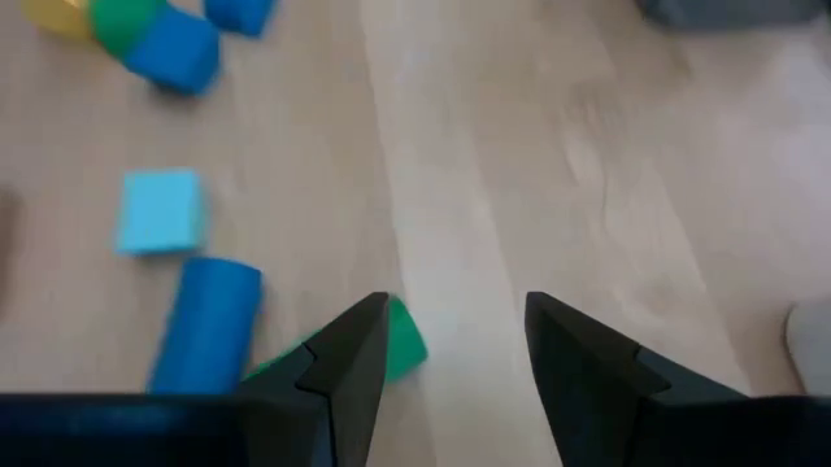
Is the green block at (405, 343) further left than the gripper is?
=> Yes
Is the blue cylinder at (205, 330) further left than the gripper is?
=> Yes
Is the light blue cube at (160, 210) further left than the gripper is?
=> Yes
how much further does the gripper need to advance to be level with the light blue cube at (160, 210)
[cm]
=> 7
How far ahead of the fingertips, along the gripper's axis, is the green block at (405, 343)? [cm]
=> 3
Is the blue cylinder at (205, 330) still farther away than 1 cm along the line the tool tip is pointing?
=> Yes
